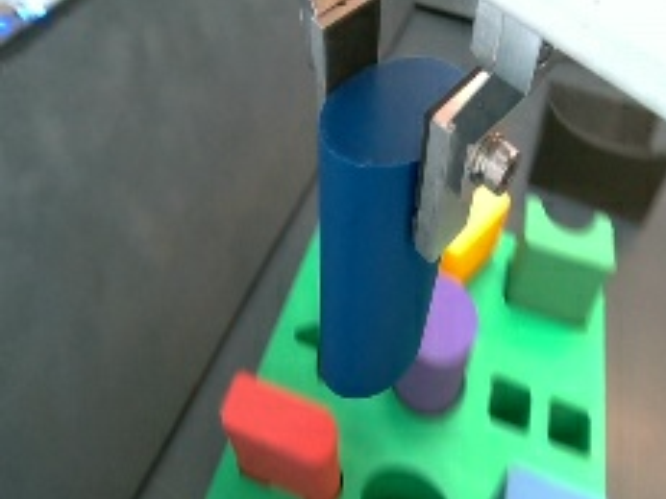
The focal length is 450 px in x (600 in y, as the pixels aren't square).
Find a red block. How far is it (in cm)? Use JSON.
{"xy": [289, 442], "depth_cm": 23.6}
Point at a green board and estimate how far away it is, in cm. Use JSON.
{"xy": [534, 390], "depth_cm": 30.9}
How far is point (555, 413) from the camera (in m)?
0.316
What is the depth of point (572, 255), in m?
0.302
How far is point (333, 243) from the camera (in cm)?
15.6
